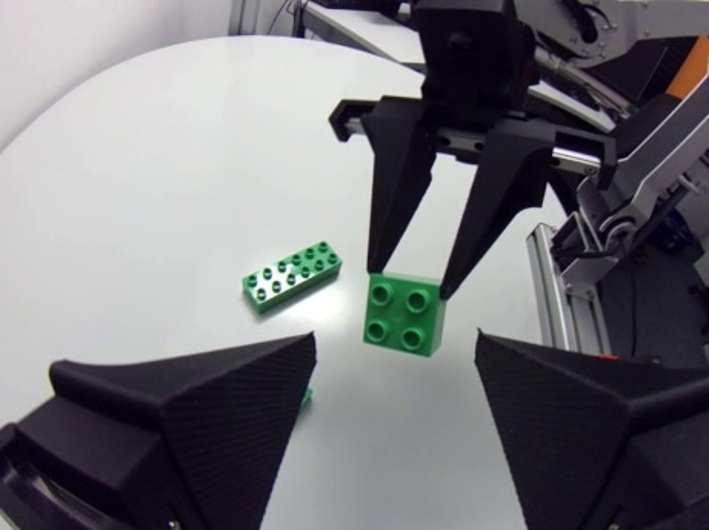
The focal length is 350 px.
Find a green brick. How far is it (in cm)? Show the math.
Location: (403, 314)
Endpoints: (366, 309), (442, 321)
Apparent size = √((442 - 366)² + (321 - 309)²) = 77 px
True size ≈ 3.2 cm
Distance = focal length · true size / apparent size = 350 · 3.2 / 77 = 14.5 cm
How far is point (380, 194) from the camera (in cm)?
15.9
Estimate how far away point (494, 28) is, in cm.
12.6
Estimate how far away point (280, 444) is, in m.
0.089
